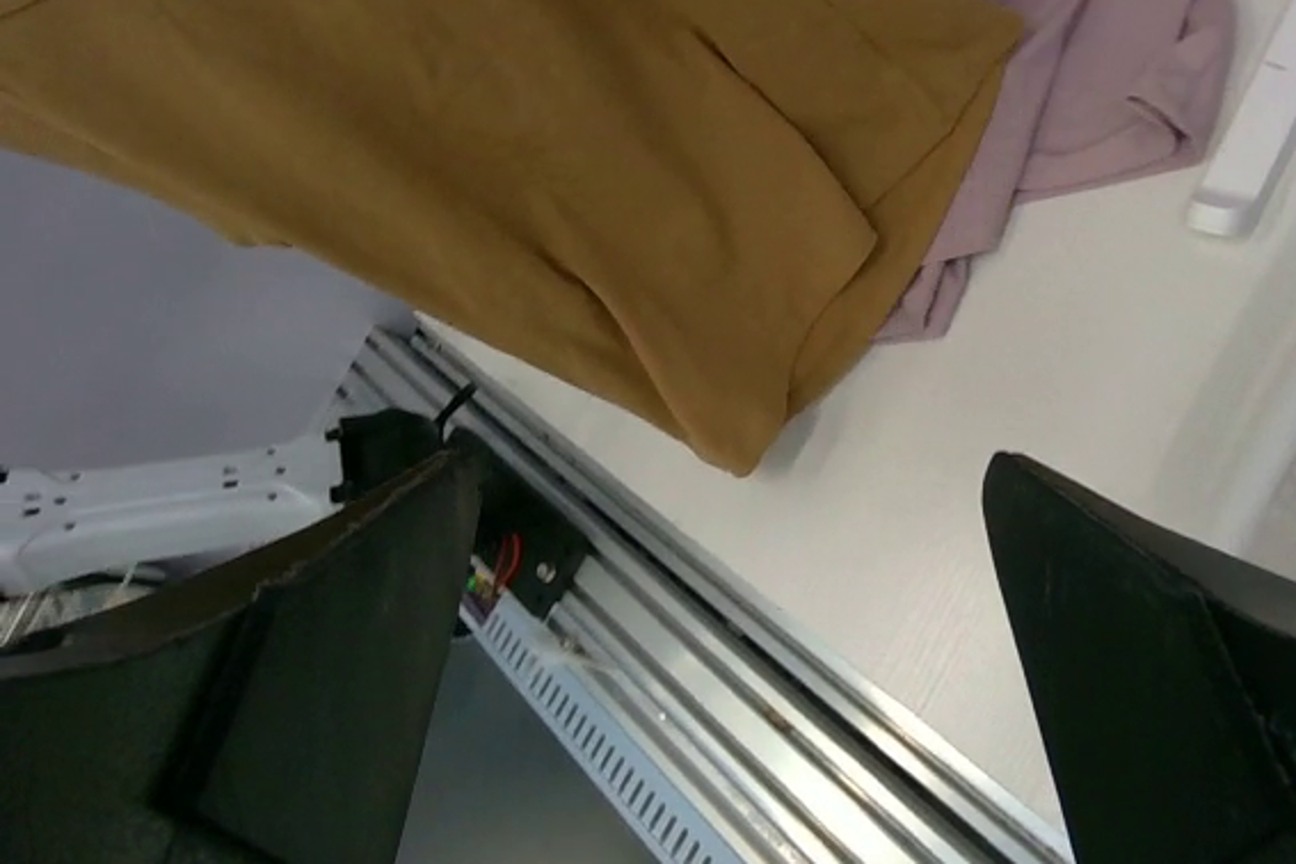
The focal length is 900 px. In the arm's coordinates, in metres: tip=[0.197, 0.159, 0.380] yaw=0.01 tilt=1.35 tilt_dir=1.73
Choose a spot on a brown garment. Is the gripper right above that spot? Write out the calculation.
Brown garment: at (440, 40)
Going straight down, the gripper lands at: (1170, 652)
Error right in the picture ~ -0.199 m
Error up in the picture ~ 0.250 m
Picture right, in the arm's axes = (cos(yaw), sin(yaw)) = (cos(0.01), sin(0.01)) = (1.000, 0.010)
Picture up, in the arm's axes = (-sin(yaw), cos(yaw)) = (-0.010, 1.000)
Move = error right * picture right + error up * picture up = -0.199 * (1.000, 0.010) + 0.250 * (-0.010, 1.000) = (-0.202, 0.248) m
Target = tip + move = (0.197, 0.159) + (-0.202, 0.248) = (-0.005, 0.407) m
Length of the move = sqrt((-0.202)**2 + 0.248**2) = 0.320 m
Lined up (within 0.02 m)? 0.320 >= 0.02, so no
